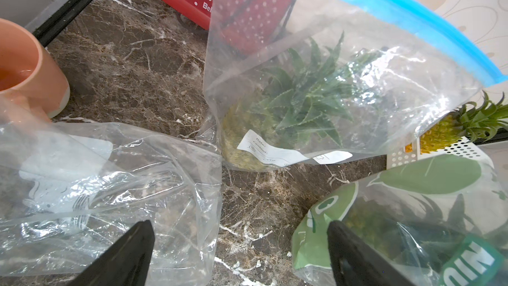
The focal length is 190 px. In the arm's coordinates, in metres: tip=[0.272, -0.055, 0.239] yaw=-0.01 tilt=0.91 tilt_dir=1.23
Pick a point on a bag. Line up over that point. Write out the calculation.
Bag: pixel (338, 78)
Spot straight below the gripper: (182, 213)
Gap right in the picture ≈ 0.065 m
Gap up in the picture ≈ 0.087 m
Picture right, in the arm's axes = (cos(yaw), sin(yaw)) = (cos(-0.01), sin(-0.01)) = (1.000, -0.010)
Picture up, in the arm's axes = (-sin(yaw), cos(yaw)) = (0.010, 1.000)
Move = gap right * picture right + gap up * picture up = 0.065 * (1.000, -0.010) + 0.087 * (0.010, 1.000) = (0.066, 0.086) m
Target = tip + move = (0.272, -0.055) + (0.066, 0.086) = (0.338, 0.031) m
Distance to move = sqrt(0.066^2 + 0.086^2) = 0.108 m
Lined up to begin with (within 0.02 m)? 0.108 >= 0.02, so no
